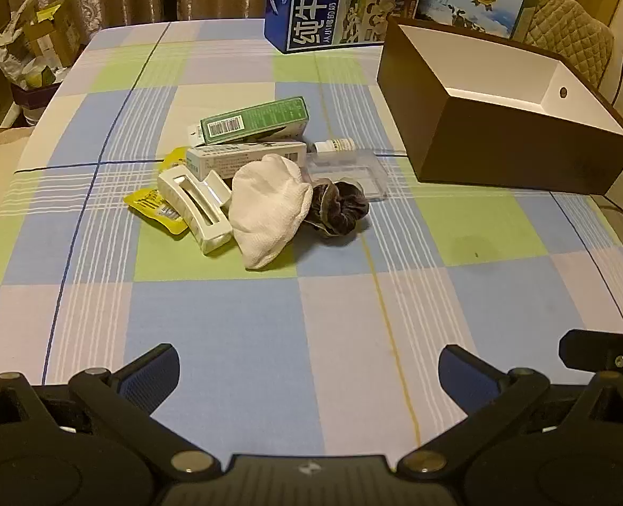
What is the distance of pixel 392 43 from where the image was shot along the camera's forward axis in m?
0.508

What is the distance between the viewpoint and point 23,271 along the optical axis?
32.1 cm

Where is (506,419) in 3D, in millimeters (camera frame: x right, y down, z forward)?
(40, 34, 70)

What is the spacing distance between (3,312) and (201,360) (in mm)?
205

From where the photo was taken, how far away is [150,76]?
0.553 metres

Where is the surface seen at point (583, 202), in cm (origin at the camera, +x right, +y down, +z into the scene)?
(40.2, -7.4, 48.5)

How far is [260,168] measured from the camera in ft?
1.166

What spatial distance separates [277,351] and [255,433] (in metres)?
0.069

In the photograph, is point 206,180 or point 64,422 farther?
point 206,180

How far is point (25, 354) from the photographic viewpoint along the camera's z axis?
0.886ft

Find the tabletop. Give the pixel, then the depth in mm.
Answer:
(232, 338), 311 mm

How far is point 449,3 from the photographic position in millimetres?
640

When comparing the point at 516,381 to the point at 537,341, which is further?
the point at 537,341

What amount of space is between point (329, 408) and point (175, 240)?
211mm

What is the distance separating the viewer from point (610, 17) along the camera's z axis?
72.1 cm

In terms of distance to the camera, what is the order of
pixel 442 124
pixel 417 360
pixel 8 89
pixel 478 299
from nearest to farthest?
pixel 417 360 < pixel 478 299 < pixel 442 124 < pixel 8 89

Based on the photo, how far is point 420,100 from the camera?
0.438m

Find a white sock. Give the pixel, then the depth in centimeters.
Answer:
[269, 211], 34.0 centimeters

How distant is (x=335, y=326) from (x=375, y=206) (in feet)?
0.514
